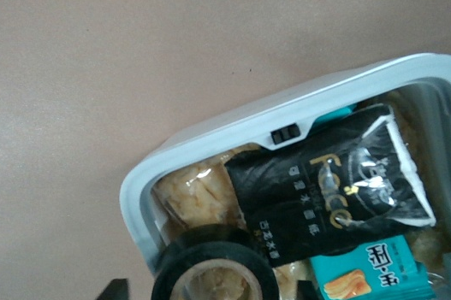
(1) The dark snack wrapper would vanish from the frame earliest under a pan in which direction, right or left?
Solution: left
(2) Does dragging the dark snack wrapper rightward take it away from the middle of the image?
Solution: yes
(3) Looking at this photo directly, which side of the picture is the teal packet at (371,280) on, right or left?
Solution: right
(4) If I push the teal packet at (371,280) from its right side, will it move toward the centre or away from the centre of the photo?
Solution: toward the centre
